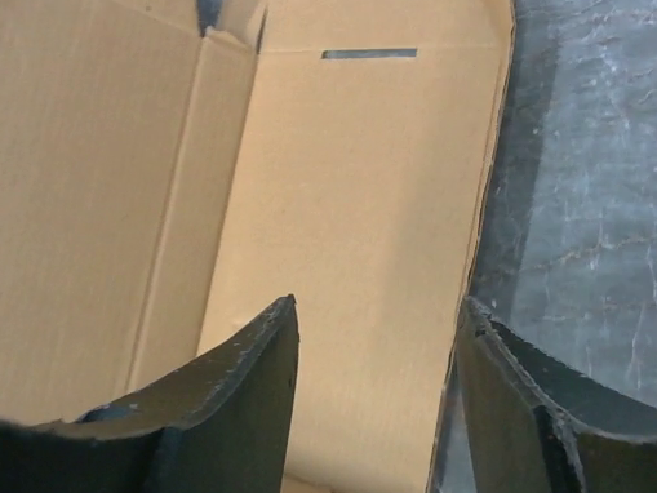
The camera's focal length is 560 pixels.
Prompt: From where the camera stands, is the spot at pixel 267,75 or the spot at pixel 546,88 closer?
a: the spot at pixel 546,88
b: the spot at pixel 267,75
Response: a: the spot at pixel 546,88

Prompt: what's the real distance the spot at pixel 337,310 to the spot at pixel 546,88
a: 127 millimeters
b: 207 millimeters
Response: a: 127 millimeters

Prompt: Which of the spot at pixel 542,432 and the spot at pixel 296,40 is at the greater distance from the camera?
a: the spot at pixel 542,432
b: the spot at pixel 296,40
Response: b: the spot at pixel 296,40

Prompt: Can you tell how far the spot at pixel 337,310 is from the camera?
a: 248 millimeters
b: 135 millimeters
Response: a: 248 millimeters

